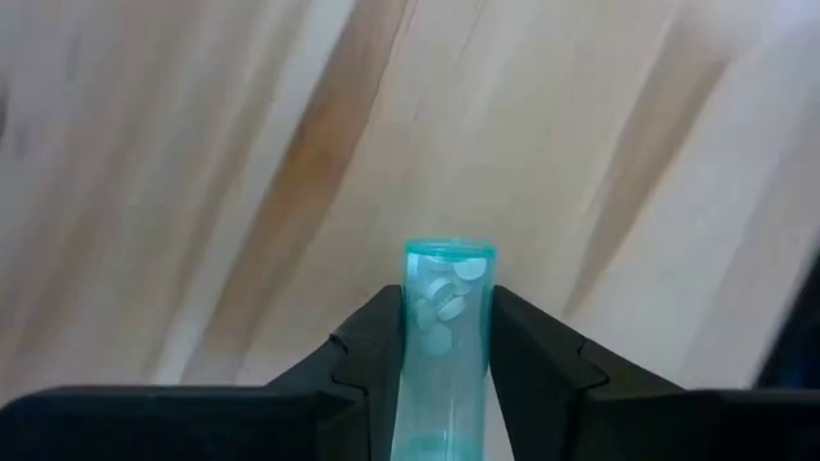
- how far left or right do the fingers have to go to be in line with the teal bottle at 447,322
- Something like 2 millimeters left.
